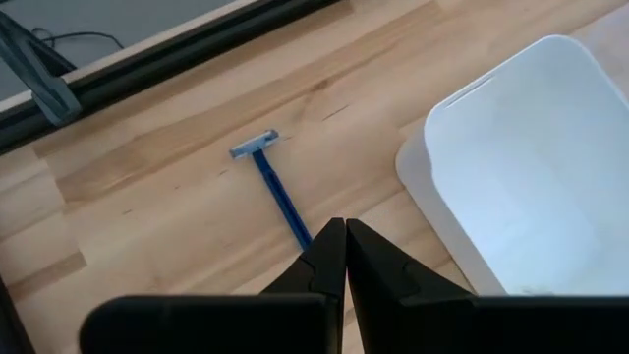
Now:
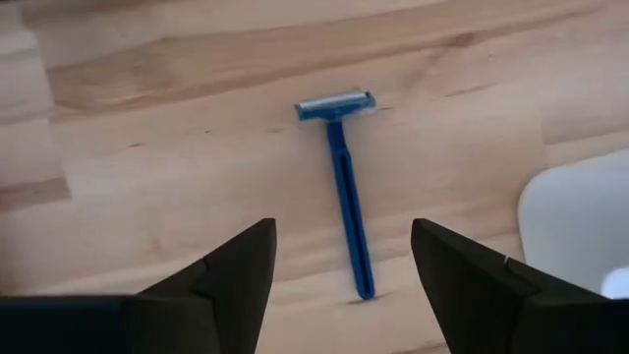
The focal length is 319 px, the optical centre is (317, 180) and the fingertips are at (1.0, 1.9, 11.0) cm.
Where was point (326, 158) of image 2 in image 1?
[260, 179]
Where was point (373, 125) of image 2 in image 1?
[285, 149]
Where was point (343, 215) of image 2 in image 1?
[284, 214]
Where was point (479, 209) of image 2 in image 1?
[373, 182]
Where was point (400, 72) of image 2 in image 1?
[290, 113]
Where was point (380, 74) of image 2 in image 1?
[278, 118]
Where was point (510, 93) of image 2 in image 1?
[363, 106]
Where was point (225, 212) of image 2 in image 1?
[202, 239]
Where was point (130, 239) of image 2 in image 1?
[136, 281]
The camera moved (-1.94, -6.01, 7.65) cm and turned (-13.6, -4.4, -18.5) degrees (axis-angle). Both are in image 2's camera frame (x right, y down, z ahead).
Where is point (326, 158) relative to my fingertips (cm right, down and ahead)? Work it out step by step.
In image 1: (260, 179)
Lens distortion: small
With the camera's turn undone = (260, 179) rotated by (13.6, 4.4, 18.5) degrees = (299, 89)
Shift in y = 89 - 158 = -69 px
Pixels from centre = 89 - 180 = -91 px
Depth = (focal length × move down - pixels from centre × move ahead) / shift = (319 × (-6.01) - (-91) × 7.65) / (-69) = (-1917.19 - (-696.15)) / (-69) = -1221.04 / (-69) = 17.7 cm
Right of the camera = (x - centre x) × depth / focal length = (326 - 317) × 17.7 / 319 = 0.5 cm
Down from the camera = (y - centre y) × depth / focal length = (158 - 180) × 17.7 / 319 = -1.2 cm
From the fingertips = (right, down, depth) - fingertips = (0.5, -1.2, 17.7) - (1.0, 1.9, 11.0) = (-0.5, -3.1, 6.7) cm
Is that point where the fingertips would close? no
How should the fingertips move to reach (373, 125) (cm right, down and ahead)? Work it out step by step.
In image 1: (285, 149)
Lens distortion: small
With the camera's turn undone = (285, 149) rotated by (13.6, 4.4, 18.5) degrees = (333, 66)
Shift in y = 66 - 125 = -59 px
Pixels from centre = 66 - 180 = -114 px
Depth = (focal length × move down - pixels from centre × move ahead) / shift = (319 × (-6.01) - (-114) × 7.65) / (-59) = (-1917.19 - (-872.1)) / (-59) = -1045.09 / (-59) = 17.7 cm
Right of the camera = (x - centre x) × depth / focal length = (373 - 317) × 17.7 / 319 = 3.1 cm
Down from the camera = (y - centre y) × depth / focal length = (125 - 180) × 17.7 / 319 = -3.1 cm
From the fingertips = (right, down, depth) - fingertips = (3.1, -3.1, 17.7) - (1.0, 1.9, 11.0) = (2.1, -5.0, 6.7) cm
Is that point where the fingertips would close? no
